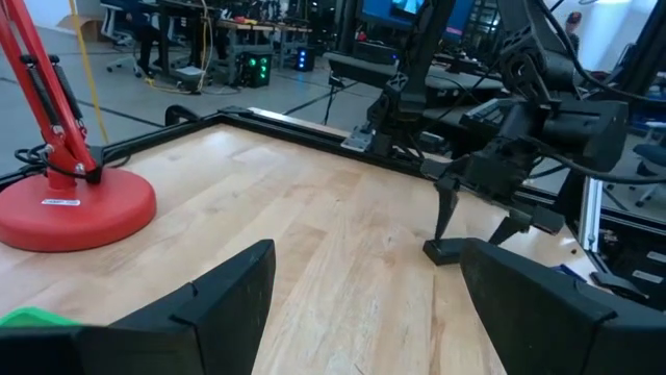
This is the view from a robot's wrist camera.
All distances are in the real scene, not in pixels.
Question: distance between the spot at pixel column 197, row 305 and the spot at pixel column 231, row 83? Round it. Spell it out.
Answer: Five hundred ten centimetres.

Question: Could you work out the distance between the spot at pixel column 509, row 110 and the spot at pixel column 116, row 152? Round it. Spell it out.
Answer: Fifty-six centimetres.

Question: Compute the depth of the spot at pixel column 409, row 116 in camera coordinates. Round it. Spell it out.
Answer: Sixty-five centimetres.

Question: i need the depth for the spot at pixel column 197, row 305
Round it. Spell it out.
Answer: Six centimetres.

